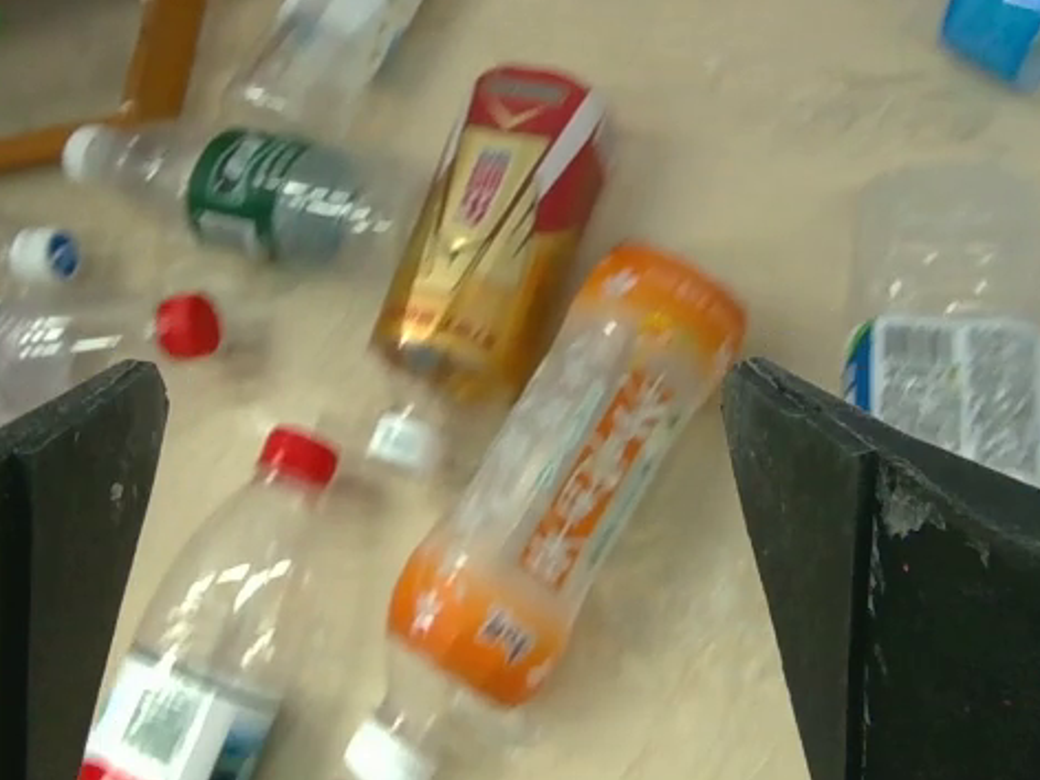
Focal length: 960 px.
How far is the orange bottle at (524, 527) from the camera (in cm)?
33.7
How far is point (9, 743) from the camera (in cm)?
9.9
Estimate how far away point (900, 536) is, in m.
0.092
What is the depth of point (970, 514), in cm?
8.5
